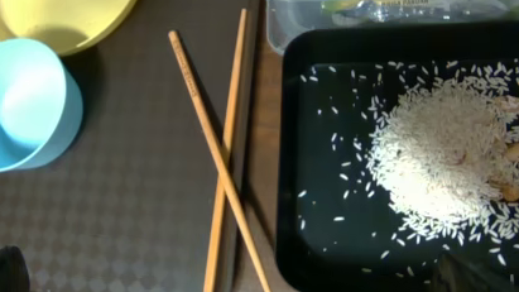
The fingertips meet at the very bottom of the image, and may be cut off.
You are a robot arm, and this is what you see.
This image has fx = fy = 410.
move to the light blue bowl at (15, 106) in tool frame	left by 0.203 meters, down by 0.067 meters, forward by 0.298 meters
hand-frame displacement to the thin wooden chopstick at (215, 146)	left by 0.008 meters, down by 0.074 meters, forward by 0.226 meters
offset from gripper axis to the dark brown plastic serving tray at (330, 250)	right by 0.077 meters, down by 0.129 meters
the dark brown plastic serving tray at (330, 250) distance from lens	0.298 meters
